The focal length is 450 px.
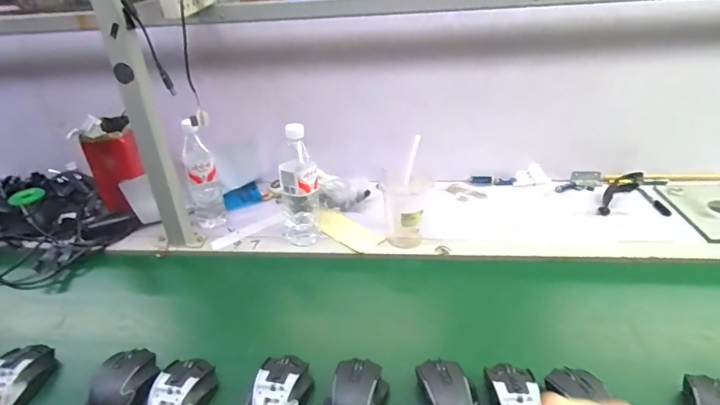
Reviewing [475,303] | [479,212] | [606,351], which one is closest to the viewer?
[606,351]

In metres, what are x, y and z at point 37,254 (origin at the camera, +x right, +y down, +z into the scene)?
(-0.637, 0.102, 0.858)

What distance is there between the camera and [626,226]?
0.890 meters

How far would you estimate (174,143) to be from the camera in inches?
32.38

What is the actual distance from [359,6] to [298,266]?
53.6 cm

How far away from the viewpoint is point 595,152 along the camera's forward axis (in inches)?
40.29

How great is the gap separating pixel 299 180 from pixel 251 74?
0.989 ft

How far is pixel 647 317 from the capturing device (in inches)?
27.10

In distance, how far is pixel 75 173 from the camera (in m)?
1.113

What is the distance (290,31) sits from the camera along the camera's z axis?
93.0cm

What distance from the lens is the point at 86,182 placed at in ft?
3.606

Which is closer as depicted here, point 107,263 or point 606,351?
point 606,351

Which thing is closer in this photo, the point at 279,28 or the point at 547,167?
the point at 279,28

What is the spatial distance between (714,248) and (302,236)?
724 millimetres

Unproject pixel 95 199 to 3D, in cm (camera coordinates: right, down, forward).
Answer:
(-61.8, -0.7, 102.7)

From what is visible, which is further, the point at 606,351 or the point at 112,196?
the point at 112,196

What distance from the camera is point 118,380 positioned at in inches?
23.08

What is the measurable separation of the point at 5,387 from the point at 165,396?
9.45 inches

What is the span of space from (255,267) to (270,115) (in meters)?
0.373

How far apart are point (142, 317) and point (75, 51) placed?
2.889 feet

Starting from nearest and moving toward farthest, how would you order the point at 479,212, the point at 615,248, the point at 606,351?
the point at 606,351, the point at 615,248, the point at 479,212

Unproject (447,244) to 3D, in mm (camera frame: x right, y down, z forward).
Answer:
(162, 80, 857)

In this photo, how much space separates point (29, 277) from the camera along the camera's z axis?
0.843 metres
